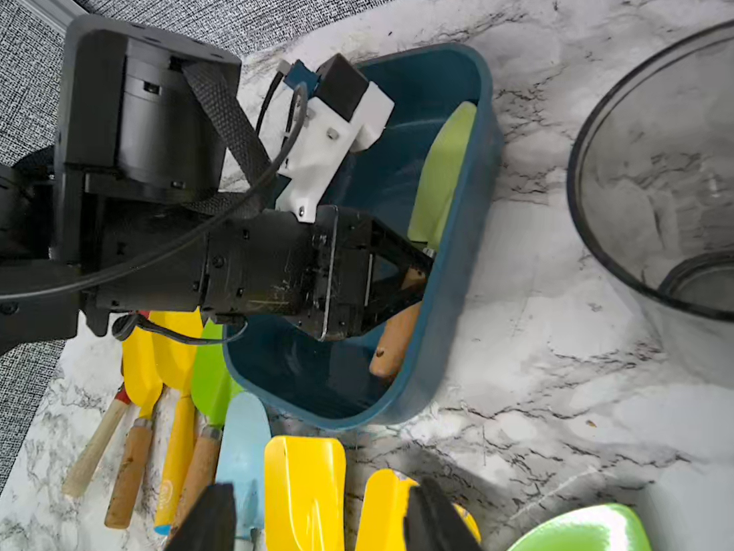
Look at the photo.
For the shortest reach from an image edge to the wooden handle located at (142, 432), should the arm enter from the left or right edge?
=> left
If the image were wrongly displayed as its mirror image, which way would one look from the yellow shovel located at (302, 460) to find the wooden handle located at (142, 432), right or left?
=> right
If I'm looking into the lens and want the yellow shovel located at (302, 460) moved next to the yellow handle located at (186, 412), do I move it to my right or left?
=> right
